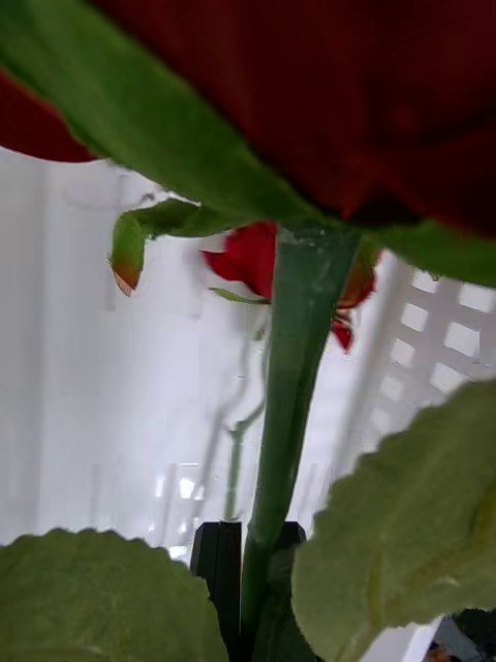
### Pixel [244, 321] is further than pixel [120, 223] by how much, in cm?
About 3.8cm.

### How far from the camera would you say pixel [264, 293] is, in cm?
Somewhere near 24.7cm.

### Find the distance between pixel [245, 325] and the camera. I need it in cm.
That's 26.0cm.

